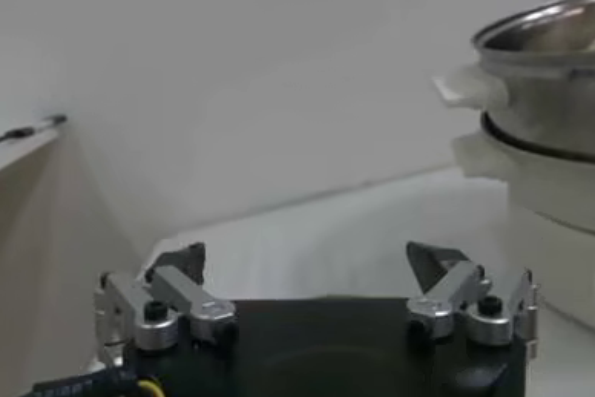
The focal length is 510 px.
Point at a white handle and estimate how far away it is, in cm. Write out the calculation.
Location: (468, 86)
Endpoints: (436, 87), (505, 87)
Span in the image = 505 − 436 = 69 px
True span ≈ 5.3 cm
Distance from the camera = focal length × true span / span in the image = 510 × 5.3 / 69 = 39.2 cm
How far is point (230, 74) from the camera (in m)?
0.71
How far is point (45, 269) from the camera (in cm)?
78.7
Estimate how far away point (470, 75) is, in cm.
39.5
